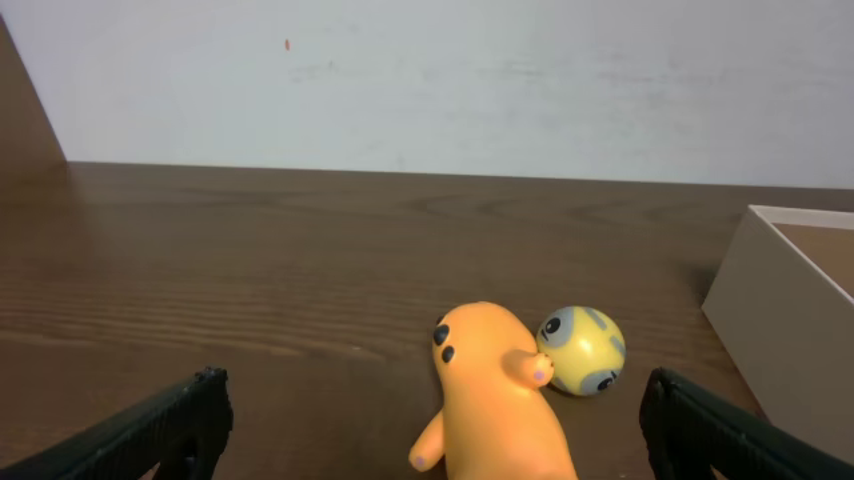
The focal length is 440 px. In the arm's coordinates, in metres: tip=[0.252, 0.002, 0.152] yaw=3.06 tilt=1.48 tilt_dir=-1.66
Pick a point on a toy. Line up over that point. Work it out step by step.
Toy: pixel (579, 335)
Spot straight below the gripper: below the picture
Offset right in the picture: about 0.103 m
Offset up in the picture: about 0.144 m
Picture right, in the arm's axes = (cos(yaw), sin(yaw)) = (cos(3.06), sin(3.06)) = (-0.997, 0.082)
Picture up, in the arm's axes = (-sin(yaw), cos(yaw)) = (-0.082, -0.997)
Move = offset right * picture right + offset up * picture up = 0.103 * (-0.997, 0.082) + 0.144 * (-0.082, -0.997) = (-0.114, -0.135) m
Goal = tip + move = (0.252, 0.002) + (-0.114, -0.135) = (0.138, -0.133) m
Distance to move = sqrt((-0.114)^2 + (-0.135)^2) = 0.177 m
Lined up to begin with (within 0.02 m)? 0.177 >= 0.02, so no
